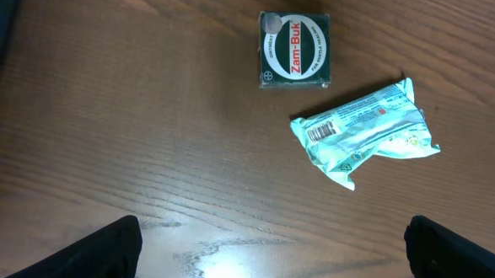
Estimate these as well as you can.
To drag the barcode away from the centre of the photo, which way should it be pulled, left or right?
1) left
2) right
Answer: 2
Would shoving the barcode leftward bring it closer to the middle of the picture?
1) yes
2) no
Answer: 1
